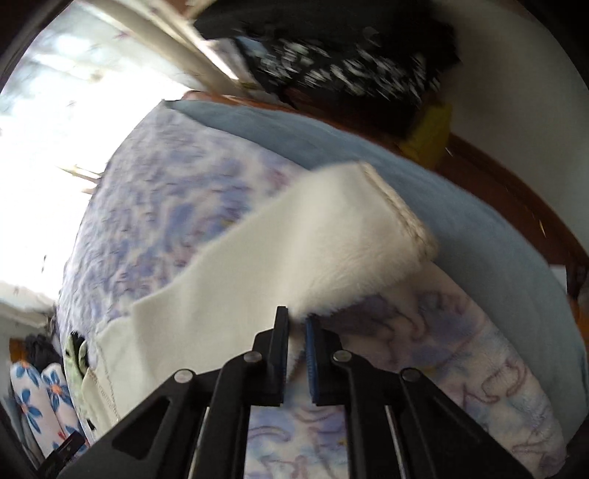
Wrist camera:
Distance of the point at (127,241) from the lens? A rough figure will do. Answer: ~37 cm
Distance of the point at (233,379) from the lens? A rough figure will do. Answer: ~7 cm
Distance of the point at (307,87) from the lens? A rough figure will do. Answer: ~47 cm
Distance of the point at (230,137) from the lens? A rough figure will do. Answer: ~27 cm
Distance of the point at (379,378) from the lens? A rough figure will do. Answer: ~6 cm
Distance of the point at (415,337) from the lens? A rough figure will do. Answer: ~13 cm
